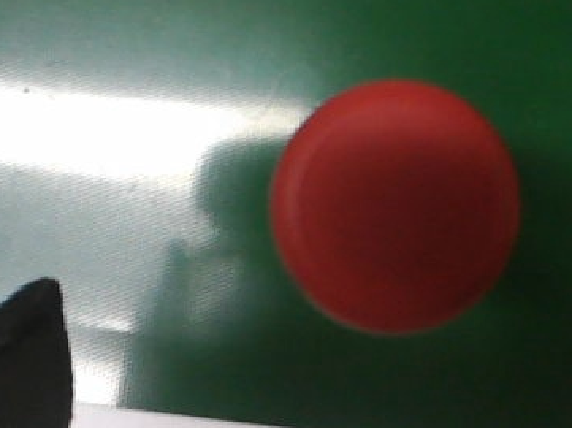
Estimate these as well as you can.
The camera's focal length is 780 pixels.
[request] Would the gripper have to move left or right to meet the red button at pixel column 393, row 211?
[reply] right
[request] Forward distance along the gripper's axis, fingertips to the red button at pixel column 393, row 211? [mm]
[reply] 22 mm
